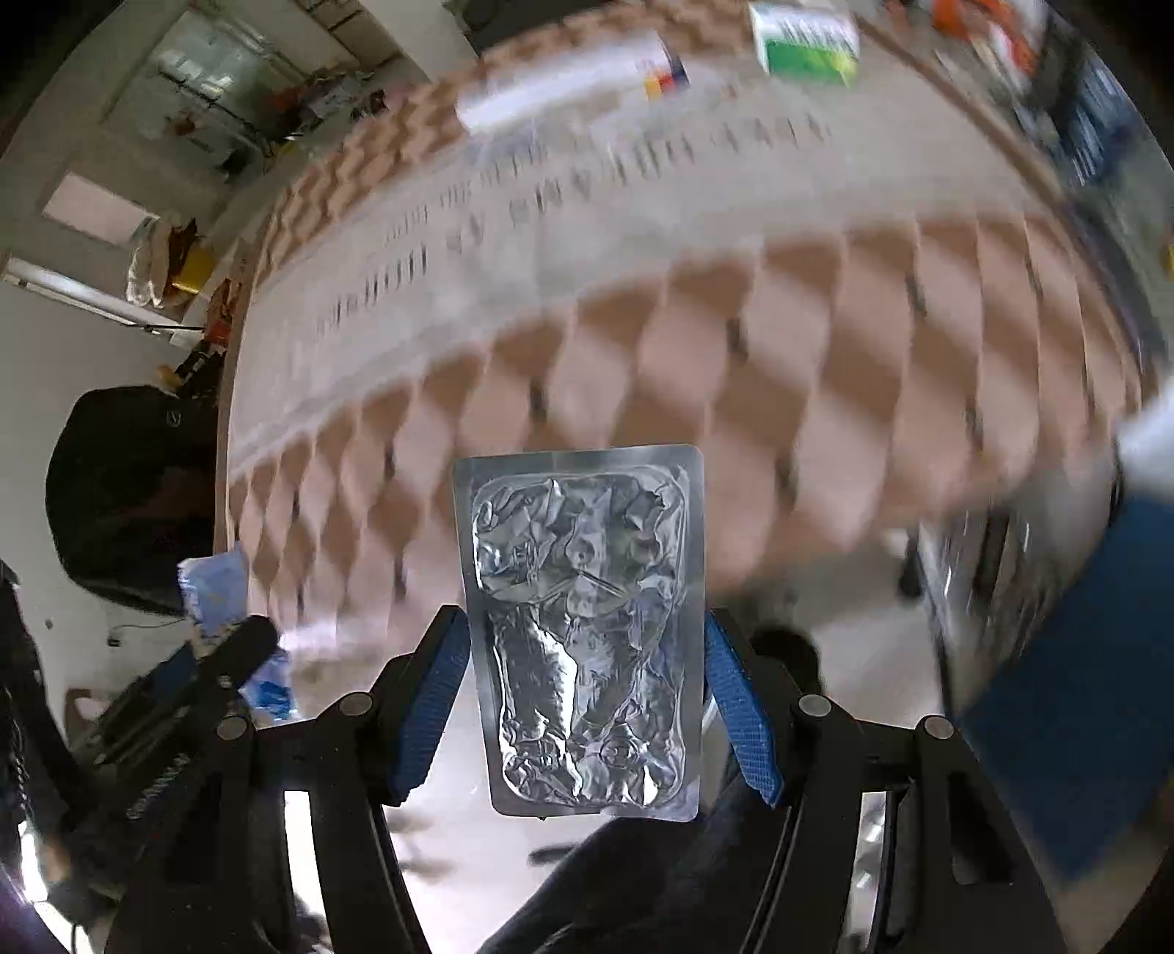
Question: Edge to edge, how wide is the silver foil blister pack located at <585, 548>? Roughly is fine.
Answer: I'd estimate 6 centimeters.

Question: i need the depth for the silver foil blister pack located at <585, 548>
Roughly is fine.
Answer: It's about 11 centimeters away.

